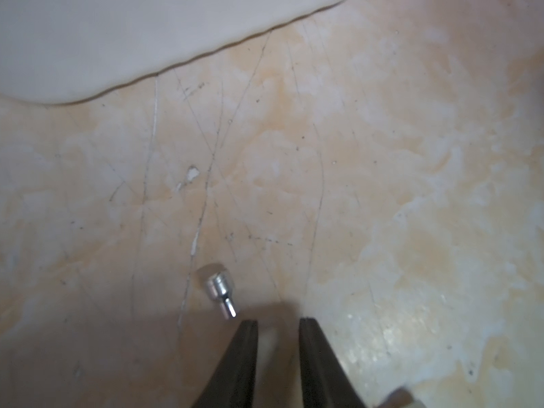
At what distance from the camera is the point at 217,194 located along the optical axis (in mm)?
114

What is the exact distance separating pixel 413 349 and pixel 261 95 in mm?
140

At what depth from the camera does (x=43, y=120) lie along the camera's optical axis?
0.379ft

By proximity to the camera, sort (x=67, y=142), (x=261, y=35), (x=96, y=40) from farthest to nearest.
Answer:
1. (x=261, y=35)
2. (x=67, y=142)
3. (x=96, y=40)

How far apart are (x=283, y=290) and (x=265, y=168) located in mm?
57

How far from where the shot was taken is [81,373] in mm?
94

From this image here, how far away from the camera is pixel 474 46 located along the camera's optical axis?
5.75 inches

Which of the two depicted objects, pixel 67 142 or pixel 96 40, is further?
pixel 67 142

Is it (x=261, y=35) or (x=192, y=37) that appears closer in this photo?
(x=192, y=37)

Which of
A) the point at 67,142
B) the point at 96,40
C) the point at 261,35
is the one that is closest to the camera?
the point at 96,40

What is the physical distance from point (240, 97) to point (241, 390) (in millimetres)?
122

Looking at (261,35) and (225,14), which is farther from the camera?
(261,35)

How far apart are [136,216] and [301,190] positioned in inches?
3.14

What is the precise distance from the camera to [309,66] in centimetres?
13.3

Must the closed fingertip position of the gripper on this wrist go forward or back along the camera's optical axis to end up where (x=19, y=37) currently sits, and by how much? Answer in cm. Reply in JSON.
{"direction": "back", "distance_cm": 1.9}

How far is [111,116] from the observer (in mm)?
119

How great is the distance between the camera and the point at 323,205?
116 millimetres

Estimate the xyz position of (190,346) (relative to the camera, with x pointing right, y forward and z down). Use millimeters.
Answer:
(-34, 99, 57)

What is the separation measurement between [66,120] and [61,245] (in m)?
0.059

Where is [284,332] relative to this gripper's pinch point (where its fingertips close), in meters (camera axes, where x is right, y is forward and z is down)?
(0.003, 0.006, 0.004)

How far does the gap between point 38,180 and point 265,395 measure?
137 millimetres

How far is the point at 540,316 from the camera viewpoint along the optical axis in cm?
11.1

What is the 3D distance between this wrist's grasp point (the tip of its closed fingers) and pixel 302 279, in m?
0.024

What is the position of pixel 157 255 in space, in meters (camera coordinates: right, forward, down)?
(-0.052, 0.106, 0.022)

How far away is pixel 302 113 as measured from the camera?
127mm

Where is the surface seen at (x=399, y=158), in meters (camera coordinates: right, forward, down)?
(0.070, 0.124, -0.023)

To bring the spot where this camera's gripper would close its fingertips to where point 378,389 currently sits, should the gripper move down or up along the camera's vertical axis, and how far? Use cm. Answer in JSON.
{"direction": "down", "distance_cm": 2.6}
